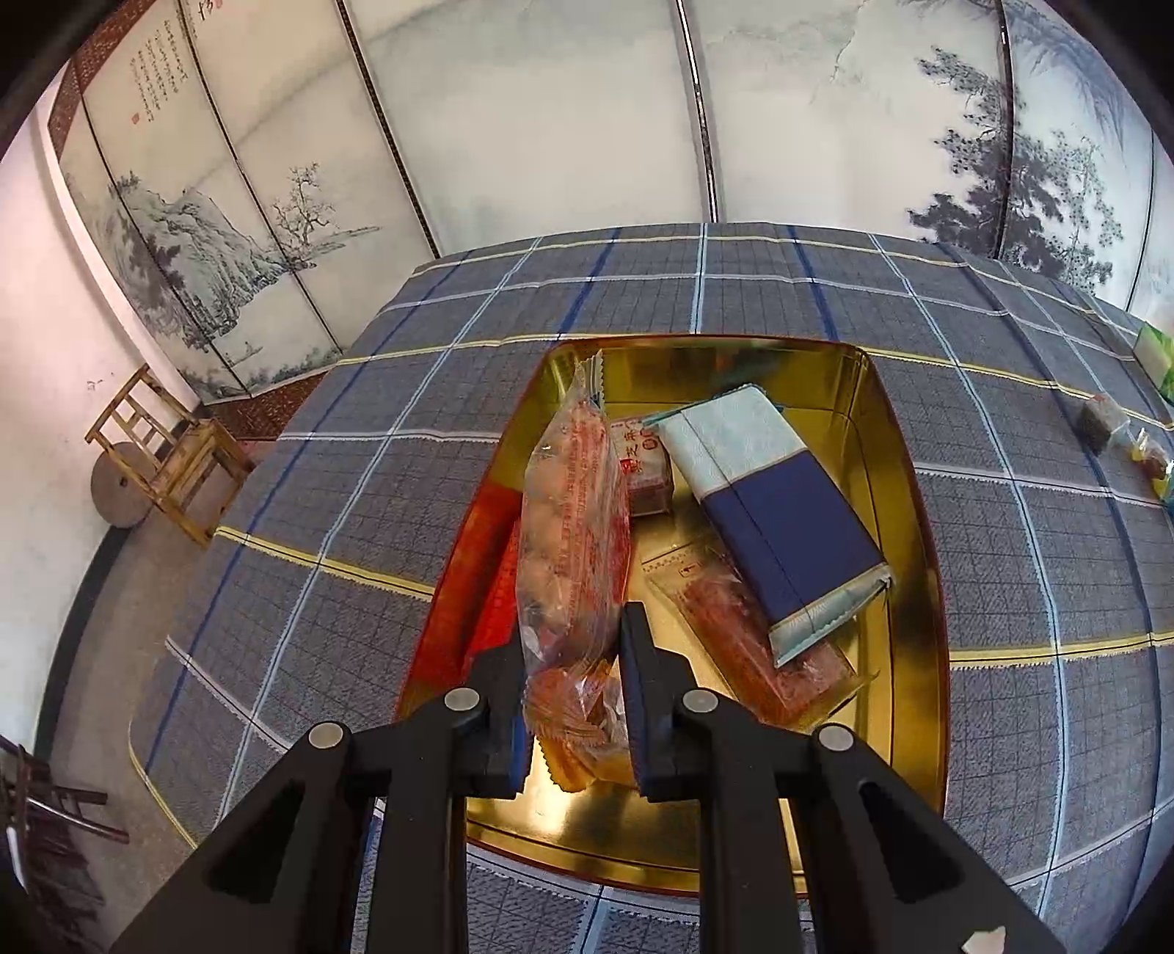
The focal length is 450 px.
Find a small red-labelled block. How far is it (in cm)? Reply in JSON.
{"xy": [646, 470], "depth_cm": 20.5}
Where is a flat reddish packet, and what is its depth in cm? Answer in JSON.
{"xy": [756, 646], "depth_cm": 15.0}
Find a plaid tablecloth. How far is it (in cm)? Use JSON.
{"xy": [294, 514], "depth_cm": 28.3}
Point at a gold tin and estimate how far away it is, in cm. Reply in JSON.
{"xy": [910, 514], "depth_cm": 14.2}
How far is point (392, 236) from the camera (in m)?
0.718
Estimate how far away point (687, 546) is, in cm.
20.6
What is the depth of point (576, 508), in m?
0.094
